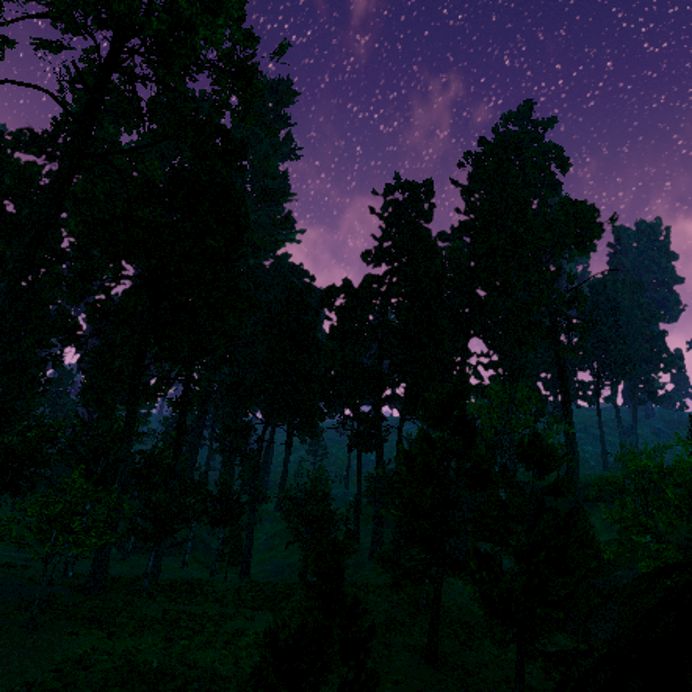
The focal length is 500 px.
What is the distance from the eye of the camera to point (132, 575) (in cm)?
3511

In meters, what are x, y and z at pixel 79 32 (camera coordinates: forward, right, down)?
(27.45, -14.13, -17.01)

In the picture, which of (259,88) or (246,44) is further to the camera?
(259,88)

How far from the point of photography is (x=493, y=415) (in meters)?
47.1

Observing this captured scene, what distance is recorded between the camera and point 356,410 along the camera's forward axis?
50543 mm

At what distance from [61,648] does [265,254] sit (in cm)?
5925

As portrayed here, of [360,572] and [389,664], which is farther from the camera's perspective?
[360,572]

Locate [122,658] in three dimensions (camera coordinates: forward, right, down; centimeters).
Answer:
(2049, -800, 1141)

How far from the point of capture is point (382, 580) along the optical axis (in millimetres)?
36696

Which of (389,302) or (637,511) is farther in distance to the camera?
(389,302)

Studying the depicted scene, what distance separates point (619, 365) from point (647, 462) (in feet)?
210

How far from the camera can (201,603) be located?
2722cm

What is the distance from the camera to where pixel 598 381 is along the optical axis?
251 ft

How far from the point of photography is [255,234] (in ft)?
237

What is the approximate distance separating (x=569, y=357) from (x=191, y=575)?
39497 mm

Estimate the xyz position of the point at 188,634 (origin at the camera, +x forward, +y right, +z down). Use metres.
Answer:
(21.98, -6.09, 11.51)

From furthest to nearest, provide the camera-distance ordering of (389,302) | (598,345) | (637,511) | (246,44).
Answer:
(598,345) → (389,302) → (246,44) → (637,511)

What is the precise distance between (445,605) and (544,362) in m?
47.2

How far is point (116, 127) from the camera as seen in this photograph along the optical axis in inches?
2118

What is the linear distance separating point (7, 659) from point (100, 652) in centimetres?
284

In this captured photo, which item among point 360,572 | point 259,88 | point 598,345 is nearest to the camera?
point 259,88

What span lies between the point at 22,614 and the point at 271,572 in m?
22.5

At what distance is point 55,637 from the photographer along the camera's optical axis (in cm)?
2059
